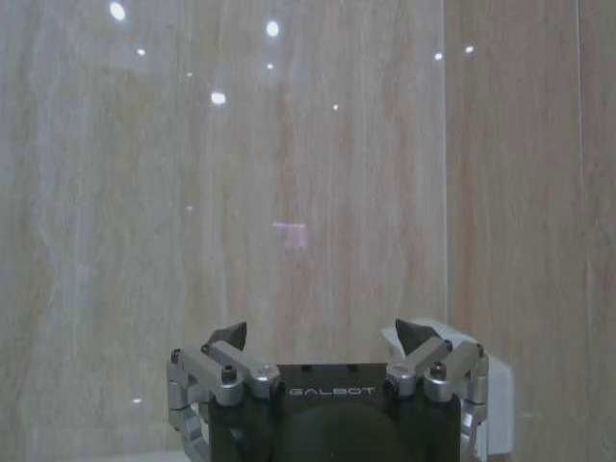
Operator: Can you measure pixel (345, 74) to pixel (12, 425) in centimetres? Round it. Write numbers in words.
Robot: Sixty-nine centimetres.
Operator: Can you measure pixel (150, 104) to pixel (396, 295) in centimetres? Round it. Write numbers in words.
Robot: Forty-nine centimetres.
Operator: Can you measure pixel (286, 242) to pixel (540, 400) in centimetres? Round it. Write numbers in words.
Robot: Thirty-nine centimetres.
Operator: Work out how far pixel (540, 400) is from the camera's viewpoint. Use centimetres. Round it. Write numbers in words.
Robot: Thirty-eight centimetres.
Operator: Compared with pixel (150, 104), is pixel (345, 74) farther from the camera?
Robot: Yes.
